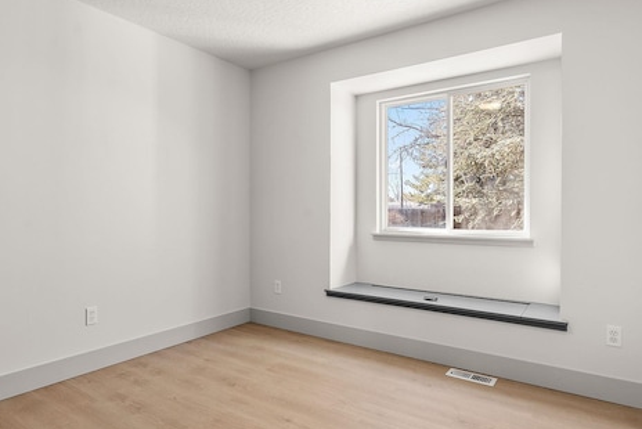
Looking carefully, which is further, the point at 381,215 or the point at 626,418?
the point at 381,215

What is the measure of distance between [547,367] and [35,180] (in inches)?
135

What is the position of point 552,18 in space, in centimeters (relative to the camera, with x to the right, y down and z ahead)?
(144, -123, 281)

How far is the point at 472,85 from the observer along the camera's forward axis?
3593 mm

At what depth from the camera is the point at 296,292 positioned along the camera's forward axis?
4001mm

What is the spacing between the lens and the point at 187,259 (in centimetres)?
364

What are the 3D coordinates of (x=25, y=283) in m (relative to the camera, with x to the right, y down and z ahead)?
(-1.83, 0.42, 2.53)

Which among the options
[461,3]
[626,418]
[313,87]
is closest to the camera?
[626,418]

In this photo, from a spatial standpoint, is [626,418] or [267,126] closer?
[626,418]

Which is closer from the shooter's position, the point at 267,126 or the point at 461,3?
the point at 461,3

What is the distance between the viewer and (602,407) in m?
2.58

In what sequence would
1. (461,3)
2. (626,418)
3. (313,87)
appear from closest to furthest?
(626,418) → (461,3) → (313,87)

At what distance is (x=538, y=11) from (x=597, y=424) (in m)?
2.43

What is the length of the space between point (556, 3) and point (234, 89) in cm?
267

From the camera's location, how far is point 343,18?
317 centimetres

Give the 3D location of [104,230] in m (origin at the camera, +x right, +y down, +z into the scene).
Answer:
(-1.57, 0.11, 2.99)

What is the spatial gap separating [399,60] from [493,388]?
2.42 meters

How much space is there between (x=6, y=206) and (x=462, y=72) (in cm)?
338

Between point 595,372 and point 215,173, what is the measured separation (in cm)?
316

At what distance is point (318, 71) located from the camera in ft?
12.6

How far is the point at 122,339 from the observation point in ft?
10.2

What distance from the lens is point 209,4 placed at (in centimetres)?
289

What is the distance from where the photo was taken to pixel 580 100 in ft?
8.93
